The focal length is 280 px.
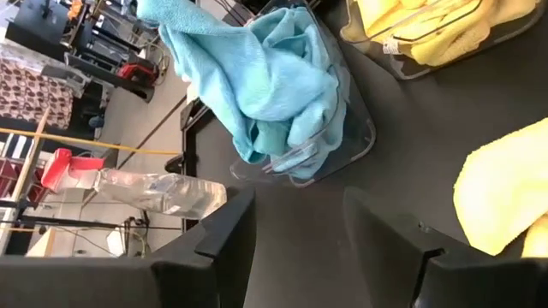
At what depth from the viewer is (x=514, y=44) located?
271mm

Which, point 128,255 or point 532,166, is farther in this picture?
point 128,255

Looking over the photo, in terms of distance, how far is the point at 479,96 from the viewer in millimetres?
279

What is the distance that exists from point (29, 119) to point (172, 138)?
3024 mm

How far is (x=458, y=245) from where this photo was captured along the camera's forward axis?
0.204 ft

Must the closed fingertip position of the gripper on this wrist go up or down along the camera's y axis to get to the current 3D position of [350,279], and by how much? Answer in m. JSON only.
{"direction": "down", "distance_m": 0.122}

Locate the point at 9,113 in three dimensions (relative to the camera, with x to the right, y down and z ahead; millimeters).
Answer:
(-3847, -630, 3965)

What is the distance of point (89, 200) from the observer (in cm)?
408.3

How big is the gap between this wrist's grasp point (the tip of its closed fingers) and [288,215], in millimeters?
309

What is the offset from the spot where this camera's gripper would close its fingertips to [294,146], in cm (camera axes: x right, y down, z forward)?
(1.1, -3.1, 20.3)

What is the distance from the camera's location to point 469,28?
0.264 metres

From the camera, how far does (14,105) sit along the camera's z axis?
399.2 cm

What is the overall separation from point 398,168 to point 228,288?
11.43 inches

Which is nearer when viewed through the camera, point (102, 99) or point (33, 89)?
point (33, 89)

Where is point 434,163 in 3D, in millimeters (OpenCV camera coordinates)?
(167, 7, 291)

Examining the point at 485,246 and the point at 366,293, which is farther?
the point at 366,293

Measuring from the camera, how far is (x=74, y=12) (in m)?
3.474

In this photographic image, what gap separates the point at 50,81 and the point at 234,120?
5496mm

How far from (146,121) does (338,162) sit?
3664 mm

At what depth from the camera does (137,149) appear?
3471 millimetres

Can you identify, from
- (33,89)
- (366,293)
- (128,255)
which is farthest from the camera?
(33,89)

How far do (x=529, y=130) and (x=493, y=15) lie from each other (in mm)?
113

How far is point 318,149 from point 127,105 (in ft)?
15.833

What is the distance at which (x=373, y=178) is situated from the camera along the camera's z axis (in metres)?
0.335

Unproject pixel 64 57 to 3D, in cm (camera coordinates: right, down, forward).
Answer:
(-257.8, -120.9, 334.0)

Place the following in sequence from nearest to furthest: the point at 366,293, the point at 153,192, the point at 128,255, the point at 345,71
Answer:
the point at 366,293 < the point at 345,71 < the point at 153,192 < the point at 128,255

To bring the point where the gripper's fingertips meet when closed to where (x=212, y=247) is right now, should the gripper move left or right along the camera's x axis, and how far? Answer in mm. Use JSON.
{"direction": "left", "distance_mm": 25}
